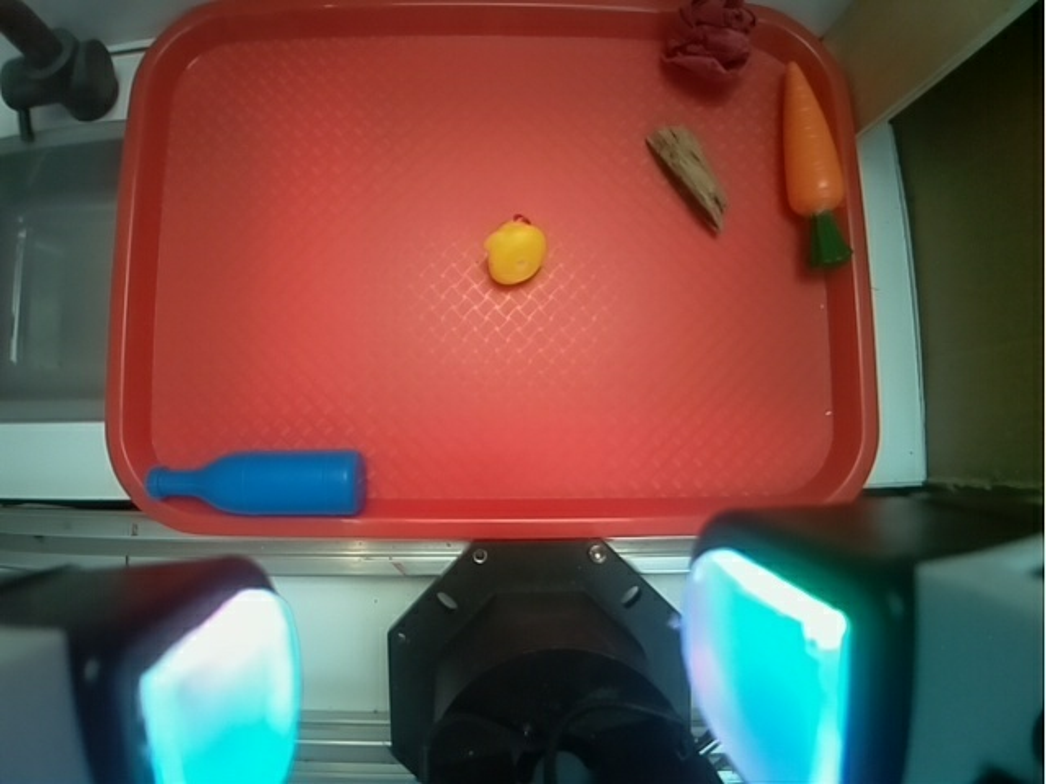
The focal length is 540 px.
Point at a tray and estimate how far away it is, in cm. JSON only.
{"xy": [327, 247], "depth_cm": 29.2}
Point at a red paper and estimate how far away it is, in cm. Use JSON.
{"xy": [708, 36], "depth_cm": 27.2}
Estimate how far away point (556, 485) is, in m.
0.29
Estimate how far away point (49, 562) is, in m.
0.28
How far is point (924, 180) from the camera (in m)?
0.29
